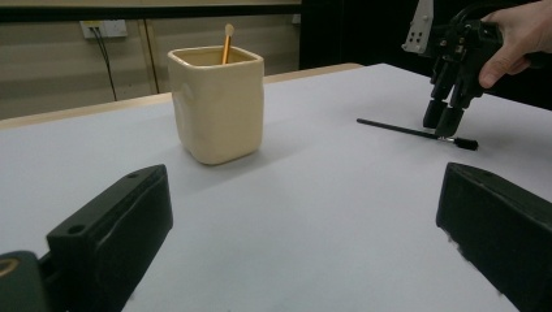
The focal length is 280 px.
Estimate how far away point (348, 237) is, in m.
0.23
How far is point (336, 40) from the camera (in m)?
1.52
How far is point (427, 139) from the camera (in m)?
0.39
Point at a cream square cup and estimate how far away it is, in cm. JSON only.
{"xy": [218, 90], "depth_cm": 26.4}
